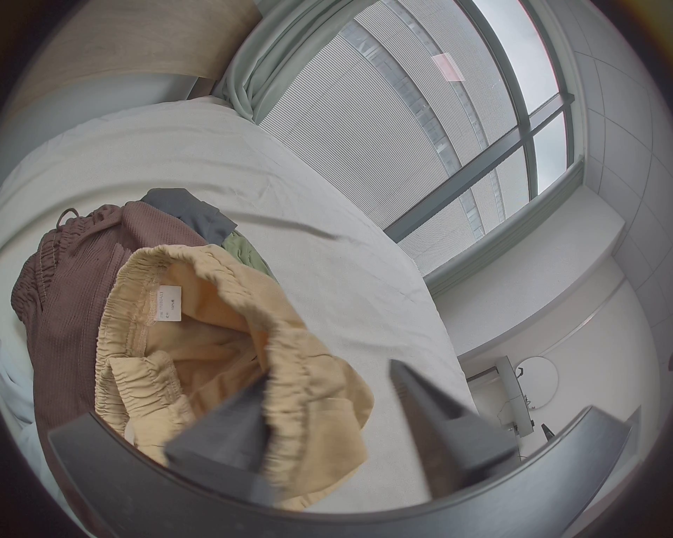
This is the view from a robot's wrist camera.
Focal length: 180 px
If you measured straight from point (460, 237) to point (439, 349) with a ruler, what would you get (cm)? About 130.7cm apart.
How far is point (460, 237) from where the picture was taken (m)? 1.594m, roughly.
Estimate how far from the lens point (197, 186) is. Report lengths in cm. The depth is 28.0cm.
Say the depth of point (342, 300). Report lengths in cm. Around 44.0cm.
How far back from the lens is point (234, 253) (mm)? 226mm from the camera.
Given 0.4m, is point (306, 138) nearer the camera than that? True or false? false
